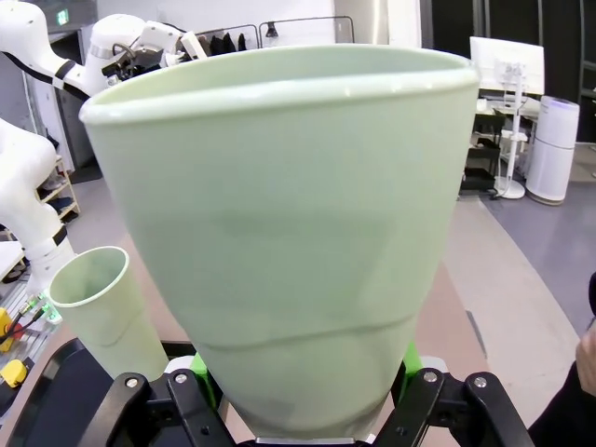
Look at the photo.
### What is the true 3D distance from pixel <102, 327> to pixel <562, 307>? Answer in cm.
196.4

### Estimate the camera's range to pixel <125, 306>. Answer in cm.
25.8

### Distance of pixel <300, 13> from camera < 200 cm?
nope

